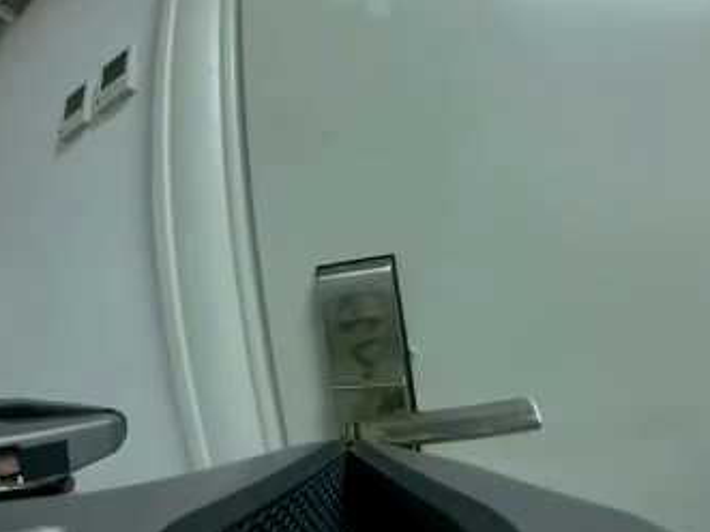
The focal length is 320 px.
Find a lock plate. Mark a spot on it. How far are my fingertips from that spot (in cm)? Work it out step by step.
Where the fingertips would meet: pixel (335, 446), depth ≈ 10.7 cm
Lock plate: pixel (361, 340), depth ≈ 25.4 cm
Ahead = object depth - fingertip depth = 25.4 - 10.7 = 14.7 cm
Right of the fingertips ≈ 1.2 cm
Down from the fingertips ≈ -1.7 cm
Straight-line distance = √(ahead² + right² + down²) = √(14.7² + 1.2² + (-1.7)²) = 14.8 cm
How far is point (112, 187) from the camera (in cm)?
34.8
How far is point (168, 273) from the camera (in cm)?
29.5
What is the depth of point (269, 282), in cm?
28.5
